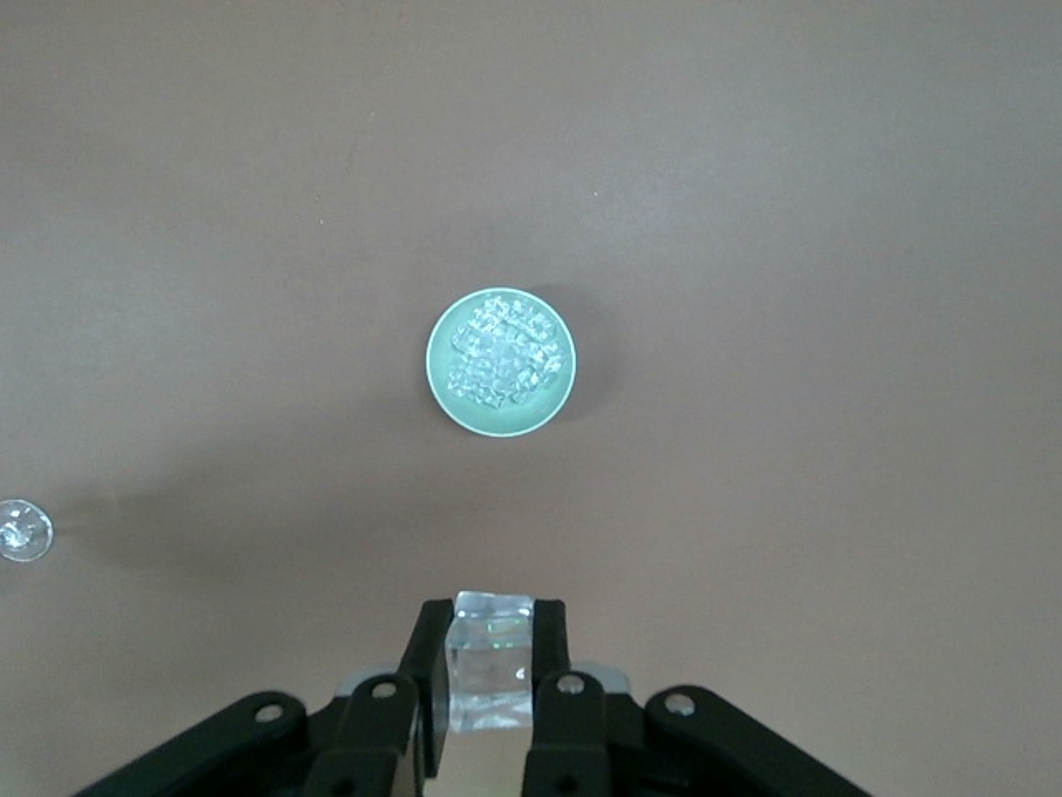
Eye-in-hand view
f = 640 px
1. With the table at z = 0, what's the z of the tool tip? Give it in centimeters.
I'd estimate 47.3 cm.
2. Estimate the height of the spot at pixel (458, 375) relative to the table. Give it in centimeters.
It's 2.8 cm up.
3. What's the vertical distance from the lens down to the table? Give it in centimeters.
The camera is at 62.3 cm.
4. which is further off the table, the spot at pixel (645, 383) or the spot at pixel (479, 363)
It's the spot at pixel (479, 363).
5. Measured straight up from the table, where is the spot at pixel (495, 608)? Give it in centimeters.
It's 47.6 cm up.
